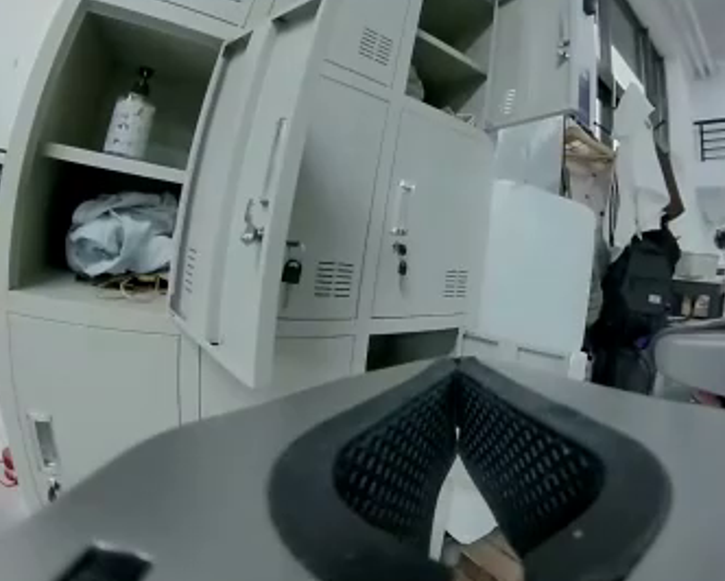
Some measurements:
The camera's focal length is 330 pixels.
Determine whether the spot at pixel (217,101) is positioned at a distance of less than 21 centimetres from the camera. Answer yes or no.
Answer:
No
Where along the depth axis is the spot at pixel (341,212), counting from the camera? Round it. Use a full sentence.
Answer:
The image puts the spot at pixel (341,212) at a depth of 58 centimetres.
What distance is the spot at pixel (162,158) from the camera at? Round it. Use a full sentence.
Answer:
The spot at pixel (162,158) lies at roughly 65 centimetres from the camera.
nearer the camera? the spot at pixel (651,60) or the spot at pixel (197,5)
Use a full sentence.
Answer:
Depth-wise, of the spot at pixel (651,60) and the spot at pixel (197,5), the nearer is the spot at pixel (197,5).
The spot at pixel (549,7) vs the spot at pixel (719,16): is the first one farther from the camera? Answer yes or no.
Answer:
No
